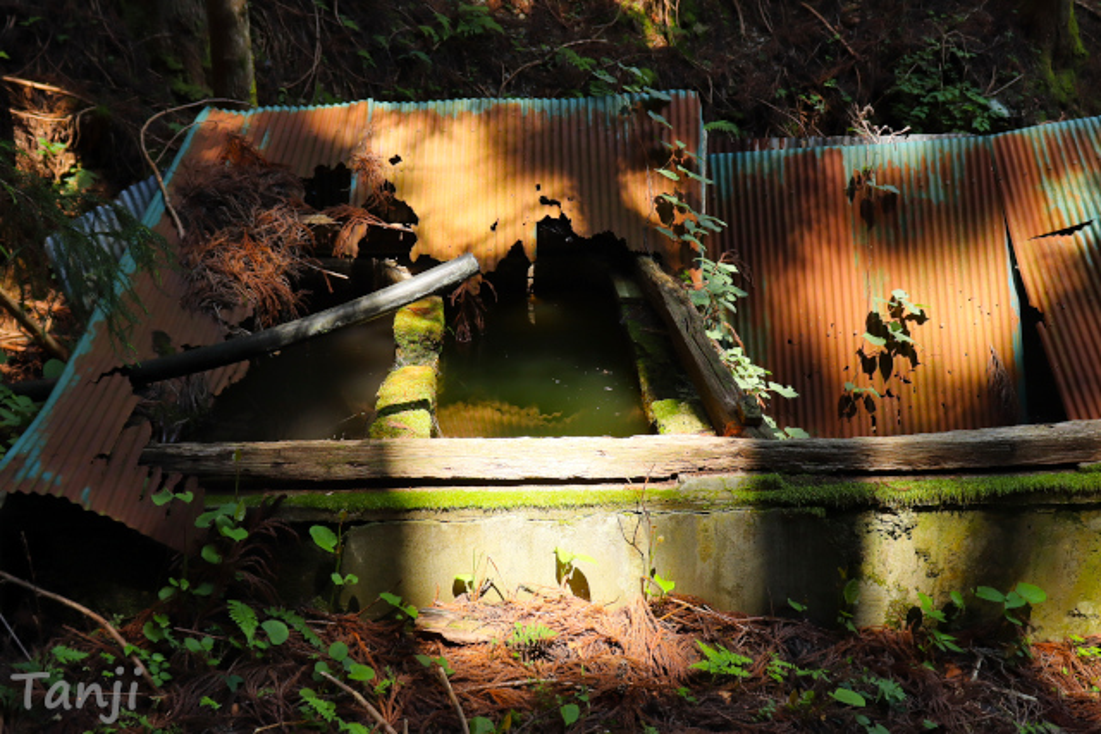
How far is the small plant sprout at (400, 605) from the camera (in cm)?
361.3
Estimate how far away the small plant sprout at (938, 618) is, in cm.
390.6
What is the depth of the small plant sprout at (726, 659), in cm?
356.8
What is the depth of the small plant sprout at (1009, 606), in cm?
385.0
